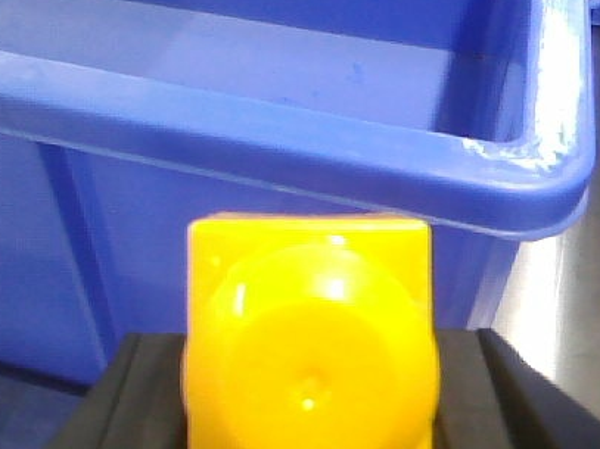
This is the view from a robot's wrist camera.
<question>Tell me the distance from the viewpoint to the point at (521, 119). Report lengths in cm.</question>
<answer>18.2</answer>
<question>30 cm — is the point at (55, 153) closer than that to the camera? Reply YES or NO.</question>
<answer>YES</answer>
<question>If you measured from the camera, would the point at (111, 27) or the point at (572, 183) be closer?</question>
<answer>point at (572, 183)</answer>
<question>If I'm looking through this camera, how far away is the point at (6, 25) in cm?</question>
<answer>52.9</answer>
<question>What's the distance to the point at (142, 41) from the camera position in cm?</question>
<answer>51.5</answer>
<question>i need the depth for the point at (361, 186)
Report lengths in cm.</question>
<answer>17.2</answer>
